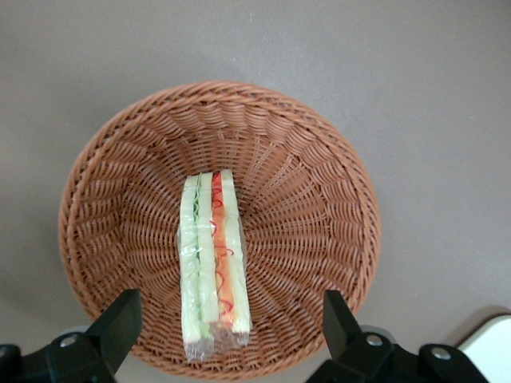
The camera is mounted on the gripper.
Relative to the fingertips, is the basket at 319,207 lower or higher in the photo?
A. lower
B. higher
B. higher
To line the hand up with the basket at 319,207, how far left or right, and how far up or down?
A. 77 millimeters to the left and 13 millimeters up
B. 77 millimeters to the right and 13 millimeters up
B. 77 millimeters to the right and 13 millimeters up
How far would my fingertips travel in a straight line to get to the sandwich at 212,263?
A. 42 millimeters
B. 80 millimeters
B. 80 millimeters
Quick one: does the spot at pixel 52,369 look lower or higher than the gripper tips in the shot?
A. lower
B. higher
A. lower
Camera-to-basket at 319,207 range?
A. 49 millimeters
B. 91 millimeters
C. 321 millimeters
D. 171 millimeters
C. 321 millimeters
